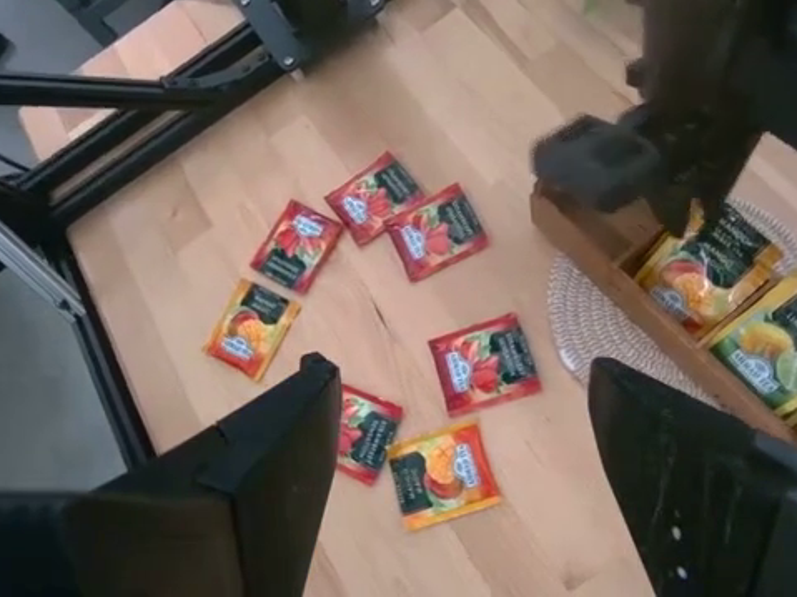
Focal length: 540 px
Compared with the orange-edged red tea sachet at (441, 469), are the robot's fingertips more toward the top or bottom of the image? top
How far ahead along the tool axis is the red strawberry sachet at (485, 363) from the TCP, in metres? 0.29 metres
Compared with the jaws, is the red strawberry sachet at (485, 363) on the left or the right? right
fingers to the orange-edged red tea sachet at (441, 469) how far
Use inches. 13 inches
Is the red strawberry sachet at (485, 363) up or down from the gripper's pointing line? down
